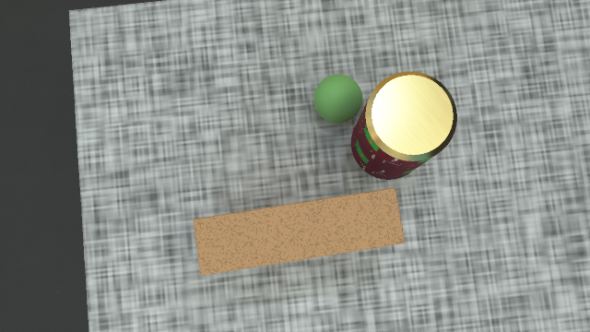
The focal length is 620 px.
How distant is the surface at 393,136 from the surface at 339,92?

~10.0 centimeters

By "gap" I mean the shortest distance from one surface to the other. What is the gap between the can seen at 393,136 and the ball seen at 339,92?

~0.4 centimeters

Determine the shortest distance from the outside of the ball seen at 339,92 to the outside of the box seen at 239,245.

~7.1 centimeters

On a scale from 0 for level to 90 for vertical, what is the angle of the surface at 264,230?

~0 deg

